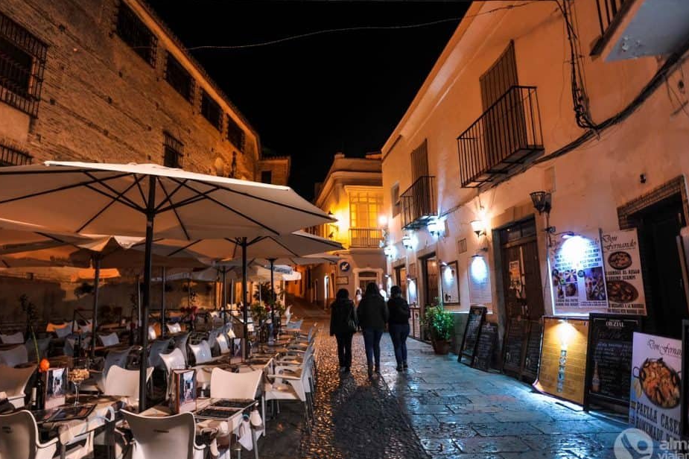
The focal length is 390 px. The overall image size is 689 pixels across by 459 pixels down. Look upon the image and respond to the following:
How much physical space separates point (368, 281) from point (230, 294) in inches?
335

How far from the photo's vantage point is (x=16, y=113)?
9.50 metres

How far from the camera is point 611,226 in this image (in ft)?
17.4

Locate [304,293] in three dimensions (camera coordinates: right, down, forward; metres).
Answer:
(-4.35, 6.84, 42.11)

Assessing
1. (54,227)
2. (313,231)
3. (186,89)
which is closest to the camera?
(54,227)

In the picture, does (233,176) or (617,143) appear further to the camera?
(233,176)

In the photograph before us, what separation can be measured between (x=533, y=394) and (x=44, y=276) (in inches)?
482

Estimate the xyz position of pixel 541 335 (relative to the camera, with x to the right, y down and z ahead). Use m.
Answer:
(3.24, 1.75, 6.54)

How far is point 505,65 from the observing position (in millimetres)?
8046

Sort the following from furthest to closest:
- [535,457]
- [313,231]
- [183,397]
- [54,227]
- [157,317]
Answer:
[313,231] → [157,317] → [54,227] → [535,457] → [183,397]

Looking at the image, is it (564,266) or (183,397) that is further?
(564,266)

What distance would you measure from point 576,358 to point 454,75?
24.9 feet

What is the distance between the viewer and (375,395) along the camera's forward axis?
20.3ft

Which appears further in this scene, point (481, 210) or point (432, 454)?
point (481, 210)

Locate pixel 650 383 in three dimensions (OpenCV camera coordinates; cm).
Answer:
(319, 160, 417)

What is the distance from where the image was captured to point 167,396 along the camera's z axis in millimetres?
3267

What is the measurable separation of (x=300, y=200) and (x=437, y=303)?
8739mm

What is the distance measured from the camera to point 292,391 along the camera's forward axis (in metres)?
4.74

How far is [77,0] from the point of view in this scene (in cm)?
1178

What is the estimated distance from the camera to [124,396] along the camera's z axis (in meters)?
3.62

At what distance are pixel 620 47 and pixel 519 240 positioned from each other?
4302mm

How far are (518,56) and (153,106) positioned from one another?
13711 millimetres

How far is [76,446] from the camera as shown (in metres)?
2.87
